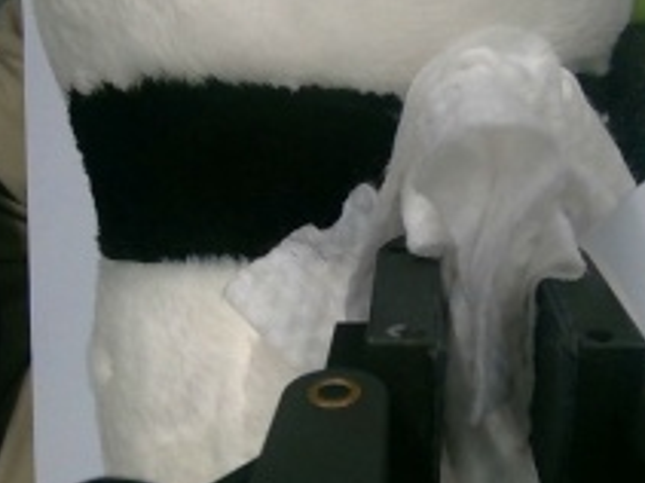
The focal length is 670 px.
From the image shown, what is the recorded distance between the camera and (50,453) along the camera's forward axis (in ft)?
0.696

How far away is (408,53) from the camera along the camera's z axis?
0.381ft

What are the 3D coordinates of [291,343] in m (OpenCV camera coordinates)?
(-0.004, 0.014, 0.094)

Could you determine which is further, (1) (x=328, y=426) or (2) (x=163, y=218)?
(2) (x=163, y=218)

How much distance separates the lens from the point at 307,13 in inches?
4.57

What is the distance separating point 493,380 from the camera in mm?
86

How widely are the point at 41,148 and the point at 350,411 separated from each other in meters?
0.228

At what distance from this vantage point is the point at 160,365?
0.115 metres

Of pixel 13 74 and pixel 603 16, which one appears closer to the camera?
pixel 603 16

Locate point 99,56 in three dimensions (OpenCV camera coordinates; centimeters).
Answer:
(-4.1, -3.4, 12.9)

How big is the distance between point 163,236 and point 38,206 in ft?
0.441

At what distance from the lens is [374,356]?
74 millimetres

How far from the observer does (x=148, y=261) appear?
0.455 ft

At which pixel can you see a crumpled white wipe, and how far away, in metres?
(502, 160), 0.083 metres

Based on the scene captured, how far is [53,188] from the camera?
0.254m

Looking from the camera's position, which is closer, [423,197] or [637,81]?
[423,197]

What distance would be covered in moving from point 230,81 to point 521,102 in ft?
0.194
